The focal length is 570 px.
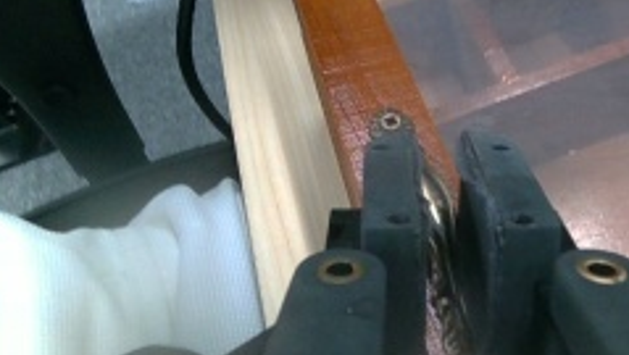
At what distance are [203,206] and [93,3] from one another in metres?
1.613

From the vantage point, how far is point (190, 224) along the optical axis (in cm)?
36.2

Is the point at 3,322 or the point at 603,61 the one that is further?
the point at 3,322

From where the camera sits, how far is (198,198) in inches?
15.25

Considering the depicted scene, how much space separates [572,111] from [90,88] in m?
0.399

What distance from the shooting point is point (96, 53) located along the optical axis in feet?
1.504

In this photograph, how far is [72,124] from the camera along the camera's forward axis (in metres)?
0.489

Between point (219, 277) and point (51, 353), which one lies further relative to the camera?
point (219, 277)

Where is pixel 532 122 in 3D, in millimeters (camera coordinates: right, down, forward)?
(67, -17, 168)

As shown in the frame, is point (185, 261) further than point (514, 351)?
Yes

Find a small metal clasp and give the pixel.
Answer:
(435,214)

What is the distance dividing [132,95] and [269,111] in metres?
1.285

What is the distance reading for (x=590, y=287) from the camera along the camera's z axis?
6.6 centimetres

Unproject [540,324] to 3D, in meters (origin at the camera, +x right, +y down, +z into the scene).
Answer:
(0.032, 0.021, 0.078)

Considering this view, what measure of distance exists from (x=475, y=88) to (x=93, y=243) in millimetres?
274

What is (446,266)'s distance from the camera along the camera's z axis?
0.098 metres

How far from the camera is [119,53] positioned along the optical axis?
5.264ft

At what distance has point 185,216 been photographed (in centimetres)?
37.0
